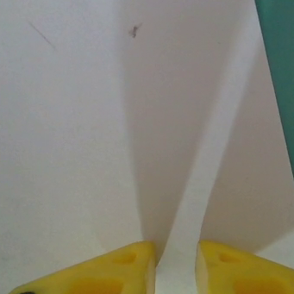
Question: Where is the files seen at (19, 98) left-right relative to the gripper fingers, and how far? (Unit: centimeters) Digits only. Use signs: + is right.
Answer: -4.2

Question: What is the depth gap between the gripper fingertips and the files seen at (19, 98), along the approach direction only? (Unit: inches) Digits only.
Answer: 0.6

